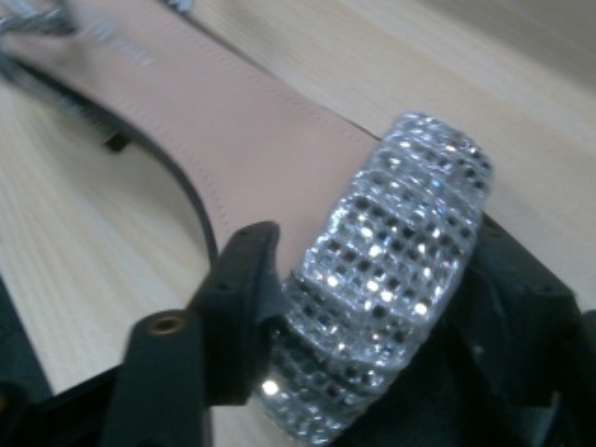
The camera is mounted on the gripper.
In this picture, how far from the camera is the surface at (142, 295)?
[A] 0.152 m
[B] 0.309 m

A

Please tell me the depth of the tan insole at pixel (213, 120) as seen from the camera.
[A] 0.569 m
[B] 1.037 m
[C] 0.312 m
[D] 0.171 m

D

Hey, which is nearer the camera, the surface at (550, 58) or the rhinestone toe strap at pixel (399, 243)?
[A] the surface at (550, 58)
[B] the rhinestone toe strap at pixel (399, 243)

B

